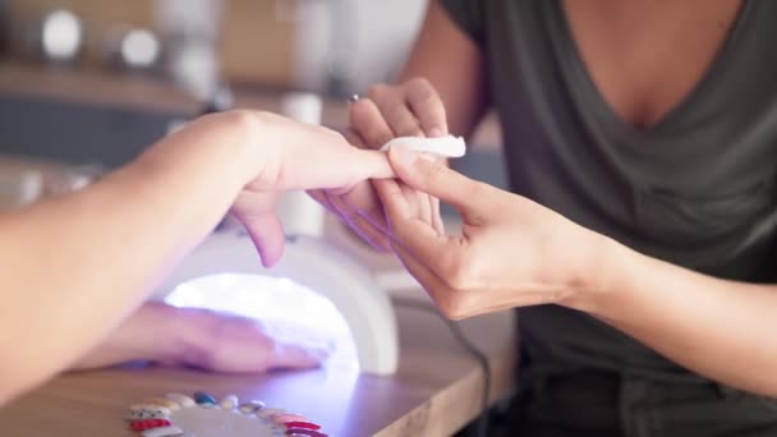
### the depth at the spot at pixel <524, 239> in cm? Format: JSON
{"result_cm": 96.8}

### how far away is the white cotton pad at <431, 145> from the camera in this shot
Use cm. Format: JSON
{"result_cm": 105.4}

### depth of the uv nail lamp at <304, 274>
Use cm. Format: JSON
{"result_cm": 109.0}

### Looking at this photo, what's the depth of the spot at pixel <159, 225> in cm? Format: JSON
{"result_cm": 86.1}

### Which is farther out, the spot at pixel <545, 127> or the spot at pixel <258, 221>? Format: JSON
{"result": "spot at pixel <545, 127>"}

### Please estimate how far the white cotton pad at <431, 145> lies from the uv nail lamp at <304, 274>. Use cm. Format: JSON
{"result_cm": 13.8}

